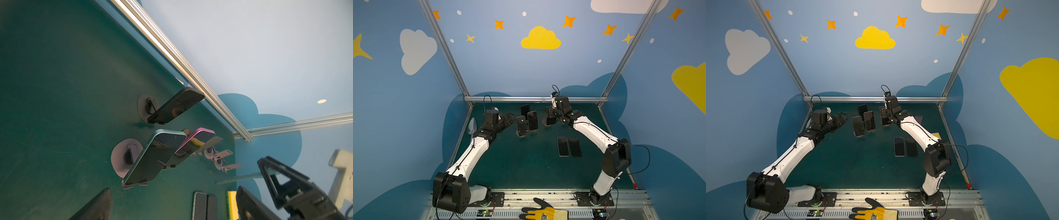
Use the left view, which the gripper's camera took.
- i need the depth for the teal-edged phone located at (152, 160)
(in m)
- About 0.222m.
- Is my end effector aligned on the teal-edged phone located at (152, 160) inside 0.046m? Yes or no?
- no
